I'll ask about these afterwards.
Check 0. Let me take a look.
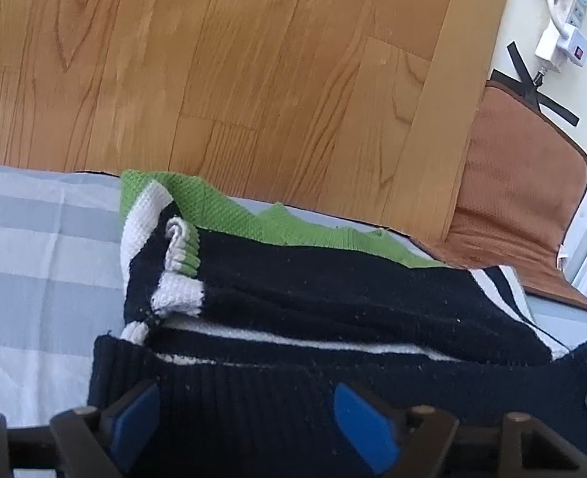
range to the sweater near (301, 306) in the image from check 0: 24.3 centimeters
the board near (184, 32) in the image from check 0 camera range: 40.8 centimeters
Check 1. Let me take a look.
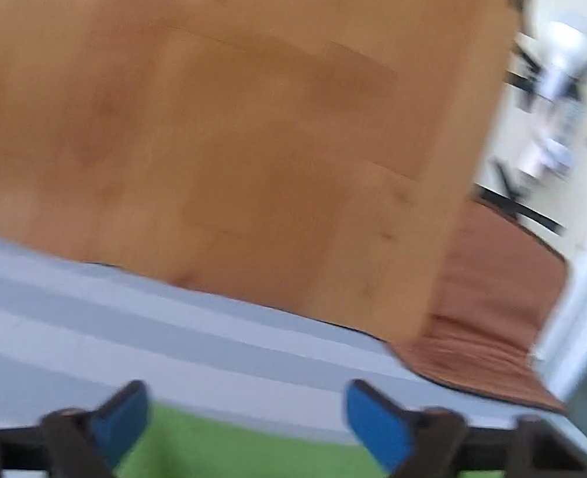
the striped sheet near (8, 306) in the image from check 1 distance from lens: 32.8 centimeters
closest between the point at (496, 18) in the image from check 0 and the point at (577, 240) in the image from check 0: the point at (496, 18) in the image from check 0
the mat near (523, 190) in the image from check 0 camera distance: 63.0 centimeters
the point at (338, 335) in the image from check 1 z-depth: 58.1 centimeters
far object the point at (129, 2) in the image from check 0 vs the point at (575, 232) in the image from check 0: the point at (575, 232) in the image from check 0
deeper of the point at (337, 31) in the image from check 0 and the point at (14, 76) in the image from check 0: the point at (337, 31) in the image from check 0
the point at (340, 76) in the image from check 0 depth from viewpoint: 48.1 centimeters
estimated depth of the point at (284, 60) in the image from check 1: 49.2 centimeters
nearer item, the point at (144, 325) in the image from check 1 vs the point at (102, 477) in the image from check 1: the point at (102, 477) in the image from check 1
